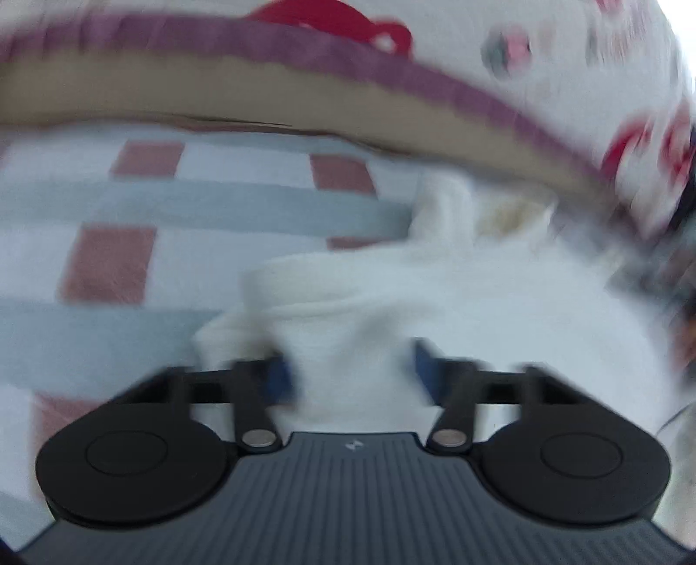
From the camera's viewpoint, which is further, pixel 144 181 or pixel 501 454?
pixel 144 181

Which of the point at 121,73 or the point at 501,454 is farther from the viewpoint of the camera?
the point at 121,73

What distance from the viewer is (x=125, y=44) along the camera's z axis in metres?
0.228

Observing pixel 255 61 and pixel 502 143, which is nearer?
pixel 255 61

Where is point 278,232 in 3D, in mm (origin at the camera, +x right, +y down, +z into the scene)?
(-55, -38, 245)

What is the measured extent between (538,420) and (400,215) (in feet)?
0.844

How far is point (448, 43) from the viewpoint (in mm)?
297

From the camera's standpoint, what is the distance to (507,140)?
1.299 feet

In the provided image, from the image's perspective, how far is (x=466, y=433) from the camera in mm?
64

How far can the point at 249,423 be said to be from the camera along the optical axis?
6.8cm

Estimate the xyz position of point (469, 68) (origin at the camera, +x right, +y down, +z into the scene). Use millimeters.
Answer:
(147, -263, 321)

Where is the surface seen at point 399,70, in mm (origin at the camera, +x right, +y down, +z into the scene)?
(59, -249, 323)

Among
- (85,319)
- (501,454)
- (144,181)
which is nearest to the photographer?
(501,454)

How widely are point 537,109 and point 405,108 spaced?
0.196 m

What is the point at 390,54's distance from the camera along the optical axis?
12.09 inches

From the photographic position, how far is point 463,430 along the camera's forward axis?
65 mm

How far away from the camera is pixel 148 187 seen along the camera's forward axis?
0.242 meters

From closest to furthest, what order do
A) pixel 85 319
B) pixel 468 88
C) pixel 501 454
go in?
pixel 501 454 < pixel 85 319 < pixel 468 88

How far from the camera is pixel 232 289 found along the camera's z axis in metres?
0.205

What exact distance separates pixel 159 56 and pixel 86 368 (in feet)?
1.094

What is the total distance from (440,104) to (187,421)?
0.419 m

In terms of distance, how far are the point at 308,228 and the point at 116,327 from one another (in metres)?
0.161

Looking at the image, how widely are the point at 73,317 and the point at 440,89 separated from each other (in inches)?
17.05
